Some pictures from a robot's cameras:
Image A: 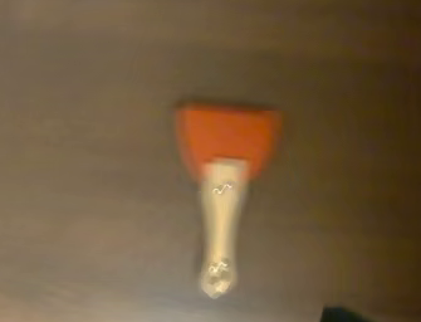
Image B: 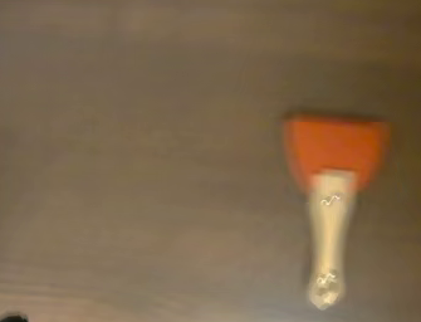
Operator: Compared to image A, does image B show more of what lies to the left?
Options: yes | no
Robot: yes
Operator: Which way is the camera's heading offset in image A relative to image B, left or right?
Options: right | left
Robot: right
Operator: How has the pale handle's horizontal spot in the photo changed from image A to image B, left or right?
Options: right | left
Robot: right
